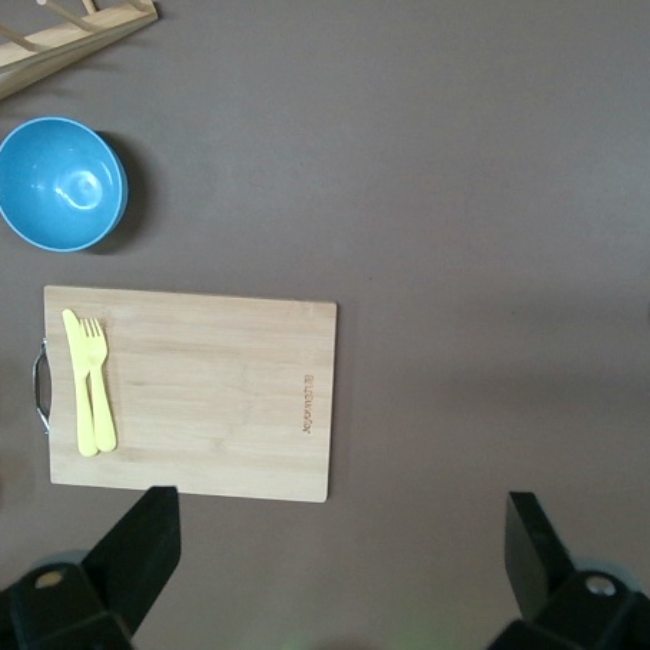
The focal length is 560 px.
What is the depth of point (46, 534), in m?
0.679
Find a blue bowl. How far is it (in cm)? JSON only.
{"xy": [60, 185], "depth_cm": 59.7}
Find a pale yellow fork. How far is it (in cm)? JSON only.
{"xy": [105, 431], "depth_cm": 63.9}
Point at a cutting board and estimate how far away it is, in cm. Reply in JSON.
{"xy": [219, 381], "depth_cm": 63.5}
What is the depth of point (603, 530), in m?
0.675
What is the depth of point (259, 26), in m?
0.588
